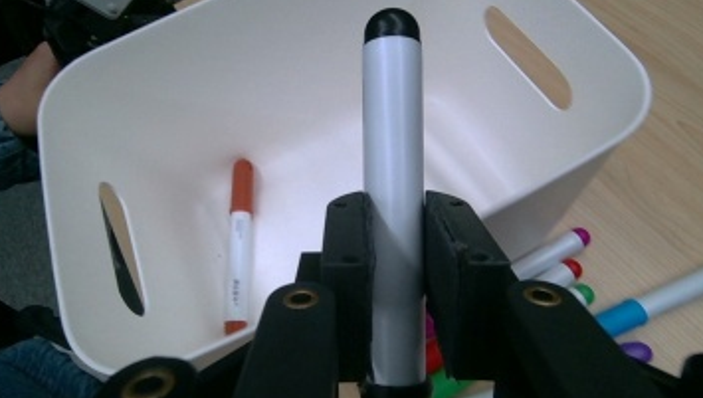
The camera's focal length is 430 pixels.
What's the z-distance of the spot at pixel (165, 76) from the camera?
a) 16.6 centimeters
b) 10.7 centimeters
c) 25.7 centimeters
d) 7.0 centimeters
-> c) 25.7 centimeters
Can you measure the orange cap @ (244, 189) to the black cap @ (393, 26)?
a) 11.9 centimeters
b) 50.6 centimeters
c) 5.8 centimeters
d) 24.5 centimeters
-> d) 24.5 centimeters
If I'm looking through this camera, how far away is the orange cap @ (244, 189)?
a) 32.8 centimeters
b) 17.8 centimeters
-> a) 32.8 centimeters
